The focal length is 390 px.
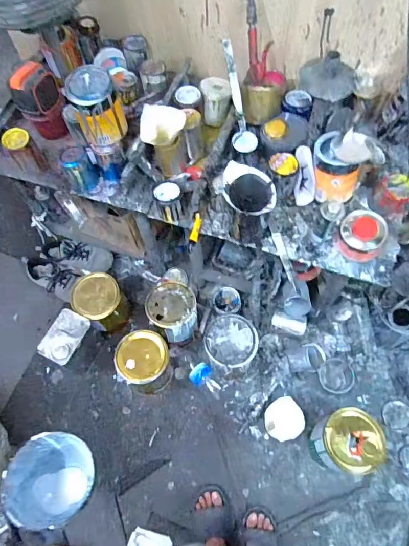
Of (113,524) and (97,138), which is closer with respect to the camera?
(97,138)

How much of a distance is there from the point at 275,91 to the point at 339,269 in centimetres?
46.3

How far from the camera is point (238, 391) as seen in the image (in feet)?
4.214

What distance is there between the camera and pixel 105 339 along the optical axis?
4.419 feet

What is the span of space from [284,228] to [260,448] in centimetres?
70.7

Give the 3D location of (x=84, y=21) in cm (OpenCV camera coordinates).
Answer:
(-34.0, -71.3, 110.0)

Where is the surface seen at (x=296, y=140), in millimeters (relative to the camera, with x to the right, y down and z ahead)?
(220, -316, 923)

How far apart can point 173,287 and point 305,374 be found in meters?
0.528

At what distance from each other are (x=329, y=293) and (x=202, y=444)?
0.625 metres

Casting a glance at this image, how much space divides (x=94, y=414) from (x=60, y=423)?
10.9cm

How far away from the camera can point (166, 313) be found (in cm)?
121.9

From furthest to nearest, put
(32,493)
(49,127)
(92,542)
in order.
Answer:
(92,542) > (49,127) > (32,493)

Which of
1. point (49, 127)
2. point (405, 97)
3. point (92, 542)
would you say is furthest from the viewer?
point (92, 542)

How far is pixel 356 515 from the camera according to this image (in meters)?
1.124

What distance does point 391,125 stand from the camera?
3.200 feet

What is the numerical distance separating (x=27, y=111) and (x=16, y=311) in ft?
3.224

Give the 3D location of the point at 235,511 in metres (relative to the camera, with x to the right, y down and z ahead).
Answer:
(0.091, 0.703, 1.141)

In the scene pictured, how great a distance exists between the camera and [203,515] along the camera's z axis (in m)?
1.147

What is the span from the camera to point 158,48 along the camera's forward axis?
1.130m

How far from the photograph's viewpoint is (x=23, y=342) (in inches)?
70.49

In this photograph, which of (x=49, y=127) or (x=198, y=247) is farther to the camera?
(x=198, y=247)

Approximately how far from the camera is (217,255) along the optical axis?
1273 mm

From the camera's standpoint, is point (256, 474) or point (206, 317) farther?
point (206, 317)
